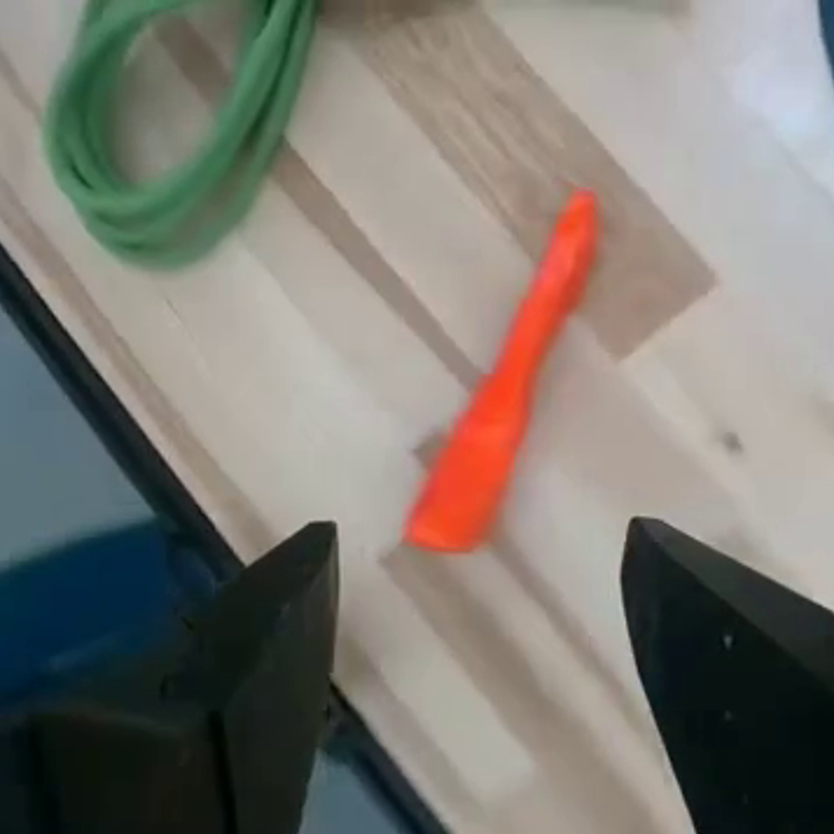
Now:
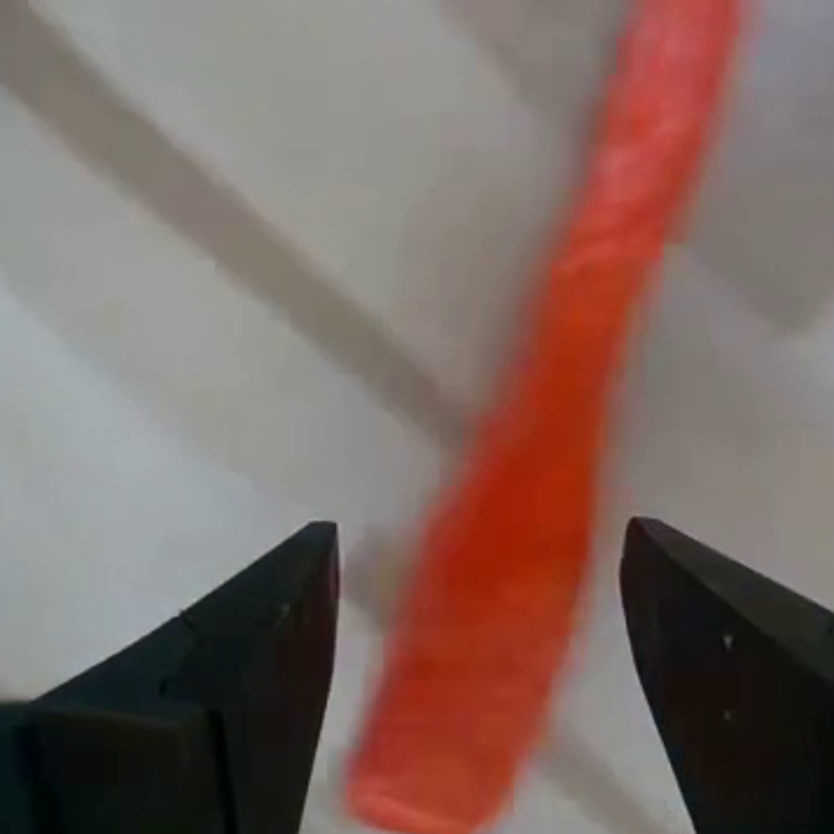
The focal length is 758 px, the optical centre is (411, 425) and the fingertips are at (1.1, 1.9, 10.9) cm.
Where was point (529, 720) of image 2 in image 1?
[492, 510]
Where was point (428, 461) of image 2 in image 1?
[460, 395]
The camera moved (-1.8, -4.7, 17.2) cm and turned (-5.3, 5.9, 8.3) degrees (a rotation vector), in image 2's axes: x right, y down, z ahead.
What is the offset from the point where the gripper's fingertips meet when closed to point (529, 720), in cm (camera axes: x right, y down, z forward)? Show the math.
In image 1: (492, 510)
Lens distortion: small
With the camera's turn undone = (492, 510) rotated by (5.3, -5.9, -8.3) degrees = (420, 433)
Shift in y = 433 - 720 = -287 px
Pixels from centre = 433 - 425 = 8 px
Depth = (focal length × move down - pixels from centre × move ahead) / shift = (758 × (-4.7) - 8 × 17.2) / (-287) = (-3562.6 - 137.6) / (-287) = -3700.2 / (-287) = 12.9 cm
Right of the camera = (x - centre x) × depth / focal length = (529 - 411) × 12.9 / 758 = 2.0 cm
Down from the camera = (y - centre y) × depth / focal length = (720 - 425) × 12.9 / 758 = 5.0 cm
Offset = (right, down, depth) - fingertips = (2.0, 5.0, 12.9) - (1.1, 1.9, 10.9) = (0.9, 3.1, 2.0) cm
Would the fingertips close on that exact spot? no
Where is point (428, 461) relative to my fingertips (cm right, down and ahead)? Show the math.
In image 1: (460, 395)
Lens distortion: small
With the camera's turn undone = (460, 395) rotated by (5.3, -5.9, -8.3) degrees = (372, 323)
Shift in y = 323 - 461 = -138 px
Pixels from centre = 323 - 425 = -102 px
Depth = (focal length × move down - pixels from centre × move ahead) / shift = (758 × (-4.7) - (-102) × 17.2) / (-138) = (-3562.6 - (-1754.4)) / (-138) = -1808.2 / (-138) = 13.1 cm
Right of the camera = (x - centre x) × depth / focal length = (428 - 411) × 13.1 / 758 = 0.3 cm
Down from the camera = (y - centre y) × depth / focal length = (461 - 425) × 13.1 / 758 = 0.6 cm
Offset = (right, down, depth) - fingertips = (0.3, 0.6, 13.1) - (1.1, 1.9, 10.9) = (-0.8, -1.3, 2.2) cm
Would the fingertips close on that exact spot? no
